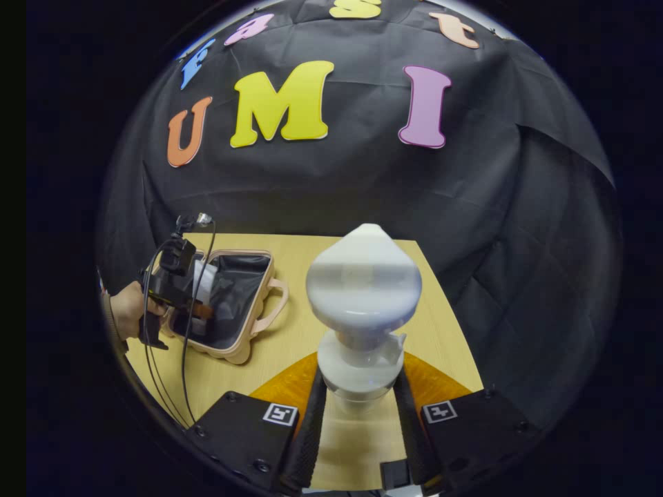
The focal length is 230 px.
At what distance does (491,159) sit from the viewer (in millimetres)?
642

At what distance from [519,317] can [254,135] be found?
1.304 meters

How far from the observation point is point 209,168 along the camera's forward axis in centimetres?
67.4

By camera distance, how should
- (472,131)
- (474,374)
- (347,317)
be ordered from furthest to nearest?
(472,131) → (474,374) → (347,317)

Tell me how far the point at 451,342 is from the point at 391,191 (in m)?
0.566

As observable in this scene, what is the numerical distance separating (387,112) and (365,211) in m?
0.399

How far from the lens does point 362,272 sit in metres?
0.073

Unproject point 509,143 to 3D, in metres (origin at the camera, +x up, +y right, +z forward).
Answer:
(0.499, 0.667, 0.591)

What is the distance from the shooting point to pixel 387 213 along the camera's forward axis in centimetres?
78.8

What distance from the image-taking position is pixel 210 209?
2.518ft

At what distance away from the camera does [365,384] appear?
3.46 inches

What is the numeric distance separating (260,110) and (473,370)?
39.61 inches

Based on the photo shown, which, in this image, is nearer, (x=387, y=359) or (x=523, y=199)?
(x=387, y=359)

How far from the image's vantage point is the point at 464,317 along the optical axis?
1029mm

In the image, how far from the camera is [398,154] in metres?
0.663

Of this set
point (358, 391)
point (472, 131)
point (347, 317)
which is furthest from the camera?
point (472, 131)

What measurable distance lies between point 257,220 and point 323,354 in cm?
77.3

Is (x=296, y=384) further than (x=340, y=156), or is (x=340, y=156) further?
(x=340, y=156)

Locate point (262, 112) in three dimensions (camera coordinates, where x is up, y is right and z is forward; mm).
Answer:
(508, -235, 595)

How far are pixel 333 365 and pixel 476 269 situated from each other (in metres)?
1.088

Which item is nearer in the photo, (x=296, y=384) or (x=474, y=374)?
(x=296, y=384)

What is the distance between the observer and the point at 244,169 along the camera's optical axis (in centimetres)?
69.3

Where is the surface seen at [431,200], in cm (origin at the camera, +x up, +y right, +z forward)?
(20.6, 35.5, 75.2)
